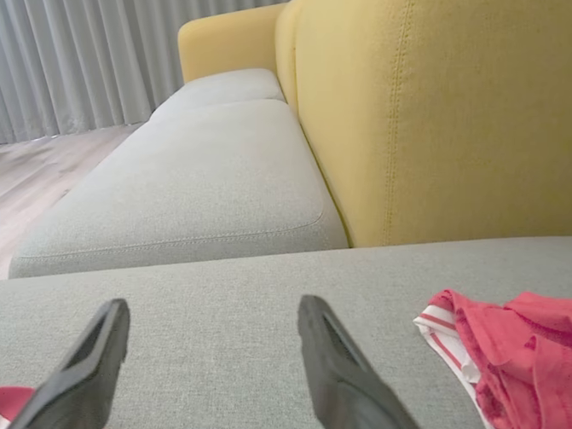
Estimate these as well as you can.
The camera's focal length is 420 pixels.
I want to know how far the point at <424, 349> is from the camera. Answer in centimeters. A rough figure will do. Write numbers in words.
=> thirty centimetres
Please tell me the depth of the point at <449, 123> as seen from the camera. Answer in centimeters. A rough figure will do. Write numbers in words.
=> fifty-two centimetres
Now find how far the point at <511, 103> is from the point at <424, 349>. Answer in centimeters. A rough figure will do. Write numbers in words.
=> thirty-three centimetres
